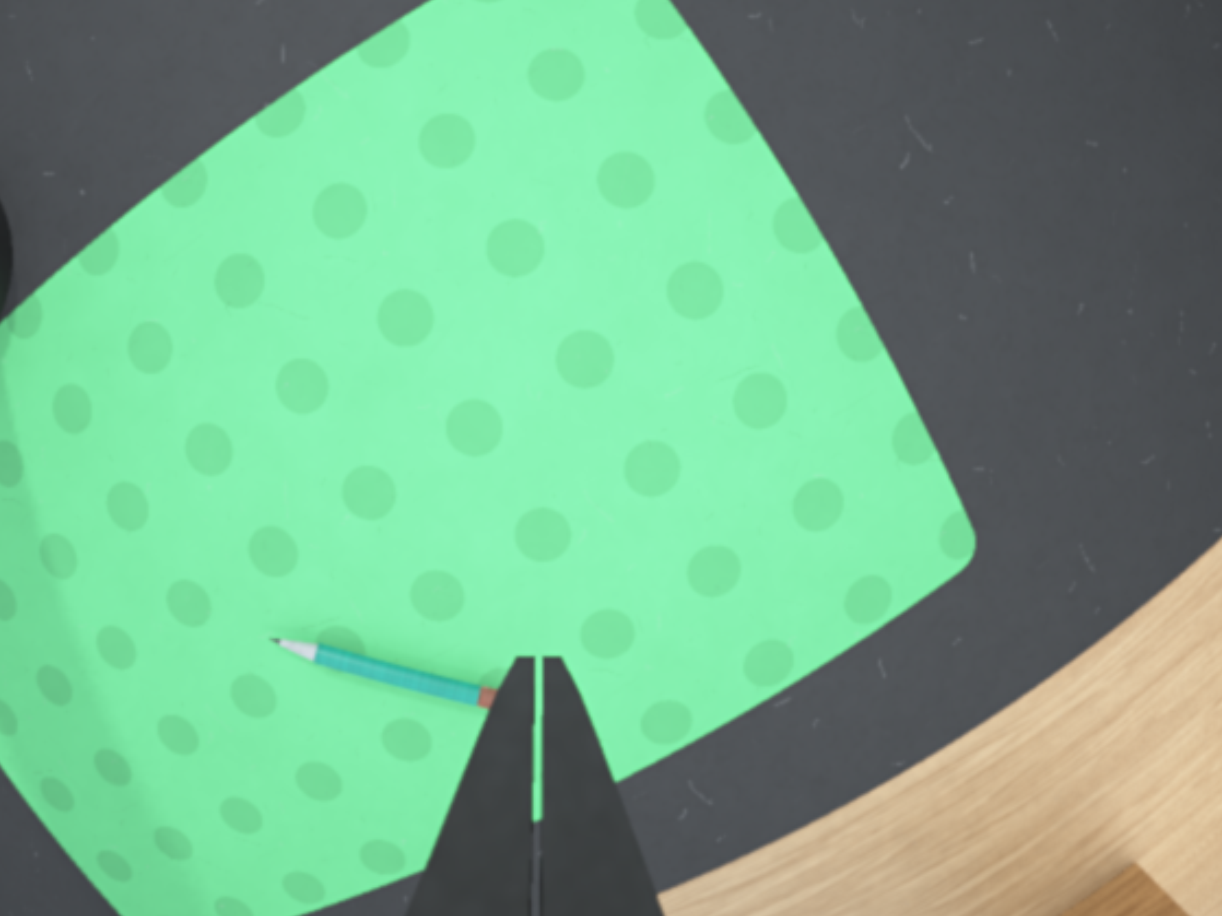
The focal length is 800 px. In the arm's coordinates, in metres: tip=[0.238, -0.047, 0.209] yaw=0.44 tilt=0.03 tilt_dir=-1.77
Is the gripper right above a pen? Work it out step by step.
Pen: pixel (392, 674)
Spot straight below the gripper: (547, 480)
Offset right in the image ≈ -0.061 m
Offset up in the image ≈ -0.080 m
Image right, in the arm's axes = (cos(yaw), sin(yaw)) = (cos(0.44), sin(0.44)) = (0.905, 0.426)
Image up, in the arm's axes = (-sin(yaw), cos(yaw)) = (-0.426, 0.905)
Move = offset right × image right + offset up × image up = -0.061 × (0.905, 0.426) + (-0.080) × (-0.426, 0.905) = (-0.021, -0.098) m
Goal = tip + move = (0.238, -0.047) + (-0.021, -0.098) = (0.217, -0.145) m
Length of the move = √((-0.021)² + (-0.098)²) = 0.100 m
Lined up (within 0.02 m)? 0.100 ≥ 0.02, so no
